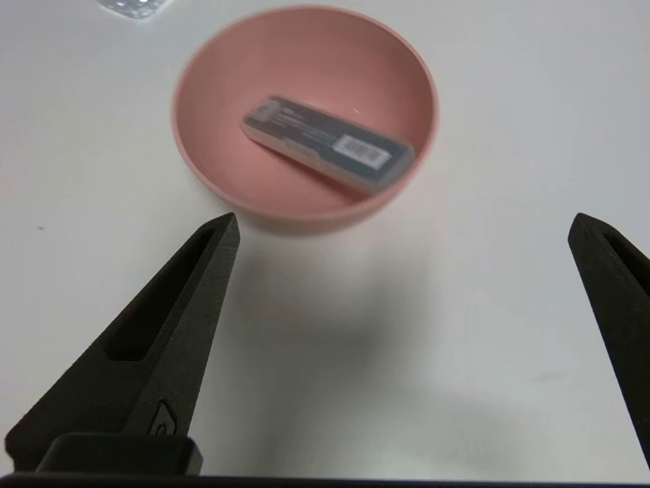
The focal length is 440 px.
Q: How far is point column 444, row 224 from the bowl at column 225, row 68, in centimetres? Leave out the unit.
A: 17.8
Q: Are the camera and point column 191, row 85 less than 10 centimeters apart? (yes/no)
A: no
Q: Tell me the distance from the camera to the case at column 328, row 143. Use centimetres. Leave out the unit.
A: 25.9
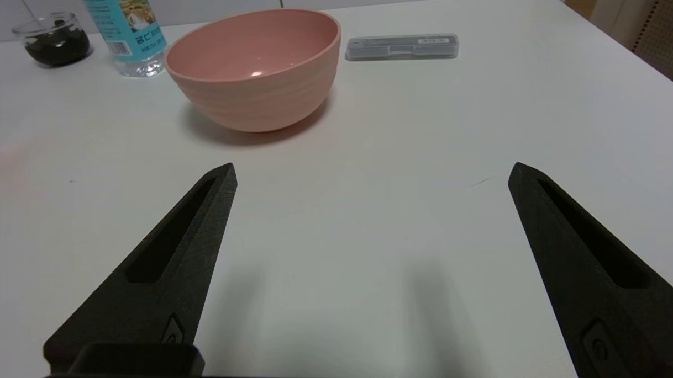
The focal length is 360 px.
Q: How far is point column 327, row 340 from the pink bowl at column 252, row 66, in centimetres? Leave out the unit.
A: 29.3
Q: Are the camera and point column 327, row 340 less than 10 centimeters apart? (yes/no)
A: no
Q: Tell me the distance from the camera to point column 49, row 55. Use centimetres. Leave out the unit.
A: 49.1
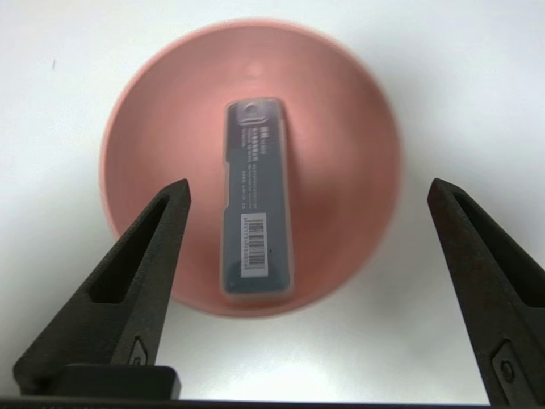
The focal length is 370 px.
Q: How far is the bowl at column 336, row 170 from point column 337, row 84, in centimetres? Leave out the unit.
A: 5.5
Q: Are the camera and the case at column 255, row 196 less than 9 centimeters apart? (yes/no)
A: no
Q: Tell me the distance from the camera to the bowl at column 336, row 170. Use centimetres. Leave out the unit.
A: 23.8
